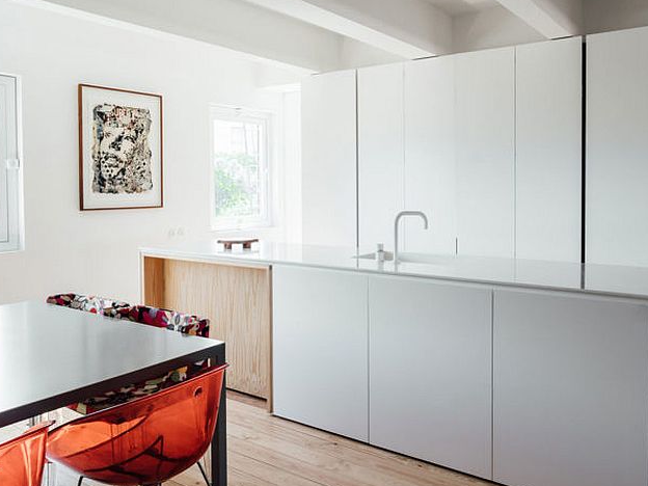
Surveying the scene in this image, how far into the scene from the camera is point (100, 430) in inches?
67.9

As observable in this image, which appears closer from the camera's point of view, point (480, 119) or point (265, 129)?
point (480, 119)

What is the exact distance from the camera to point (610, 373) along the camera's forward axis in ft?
7.38

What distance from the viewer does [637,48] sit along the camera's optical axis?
3695 mm

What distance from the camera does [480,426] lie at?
8.51 feet

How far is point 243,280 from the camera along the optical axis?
11.9 ft

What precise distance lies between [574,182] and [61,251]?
3.67 m

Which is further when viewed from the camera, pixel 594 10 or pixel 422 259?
pixel 594 10

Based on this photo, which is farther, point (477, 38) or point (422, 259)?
point (477, 38)

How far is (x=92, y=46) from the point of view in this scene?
458 cm

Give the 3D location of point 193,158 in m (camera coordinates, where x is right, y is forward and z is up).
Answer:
(-1.19, 5.50, 0.77)

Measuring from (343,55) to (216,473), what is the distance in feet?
14.1

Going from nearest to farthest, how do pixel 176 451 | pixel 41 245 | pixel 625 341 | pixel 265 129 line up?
1. pixel 176 451
2. pixel 625 341
3. pixel 41 245
4. pixel 265 129

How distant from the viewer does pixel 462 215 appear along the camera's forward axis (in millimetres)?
4463

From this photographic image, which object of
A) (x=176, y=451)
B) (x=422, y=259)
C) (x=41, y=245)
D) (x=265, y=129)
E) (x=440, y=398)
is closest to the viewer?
(x=176, y=451)

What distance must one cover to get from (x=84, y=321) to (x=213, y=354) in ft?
2.13

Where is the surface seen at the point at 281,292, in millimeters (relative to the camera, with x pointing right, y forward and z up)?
(-228, 3261, -267)

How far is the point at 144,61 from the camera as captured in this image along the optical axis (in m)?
5.02

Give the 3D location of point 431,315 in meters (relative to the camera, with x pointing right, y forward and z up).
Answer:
(0.48, 2.70, -0.32)

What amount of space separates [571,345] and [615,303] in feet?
0.75

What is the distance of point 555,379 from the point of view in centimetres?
237

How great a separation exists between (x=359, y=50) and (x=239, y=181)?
5.90 feet

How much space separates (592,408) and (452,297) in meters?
0.69
